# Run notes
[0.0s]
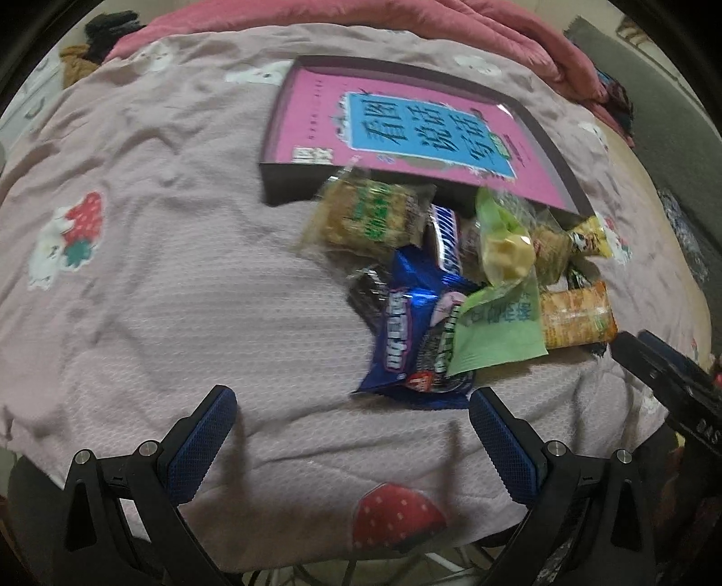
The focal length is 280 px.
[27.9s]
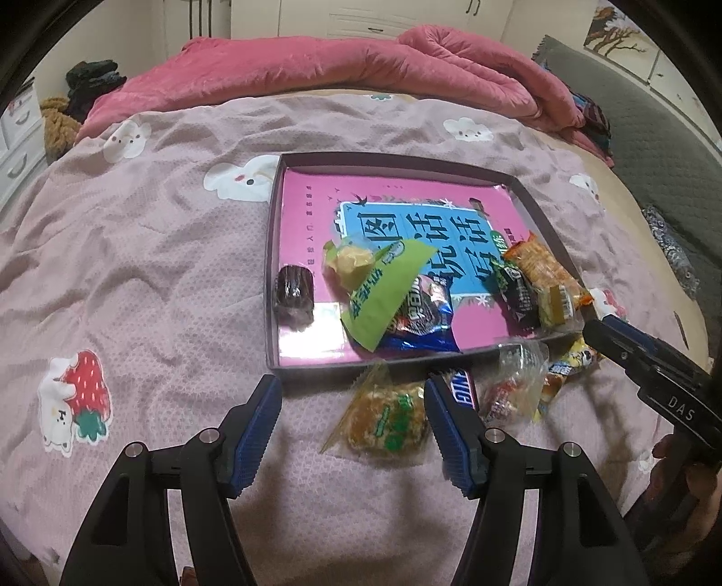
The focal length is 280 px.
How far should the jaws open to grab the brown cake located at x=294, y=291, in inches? 1.0
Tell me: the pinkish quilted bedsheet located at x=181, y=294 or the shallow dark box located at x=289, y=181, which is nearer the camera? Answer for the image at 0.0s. pinkish quilted bedsheet
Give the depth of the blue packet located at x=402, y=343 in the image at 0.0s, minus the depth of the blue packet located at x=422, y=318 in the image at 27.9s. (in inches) -2.5
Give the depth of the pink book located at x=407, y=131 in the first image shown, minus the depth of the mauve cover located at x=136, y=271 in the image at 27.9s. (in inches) 1.6
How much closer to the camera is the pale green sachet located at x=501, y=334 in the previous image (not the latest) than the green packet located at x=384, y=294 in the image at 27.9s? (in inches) 1.4
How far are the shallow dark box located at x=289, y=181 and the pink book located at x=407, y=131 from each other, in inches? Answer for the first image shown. 5.5
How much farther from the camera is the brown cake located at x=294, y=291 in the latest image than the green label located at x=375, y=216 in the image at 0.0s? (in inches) 1.4
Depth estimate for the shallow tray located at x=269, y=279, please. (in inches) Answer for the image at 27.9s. 7.3
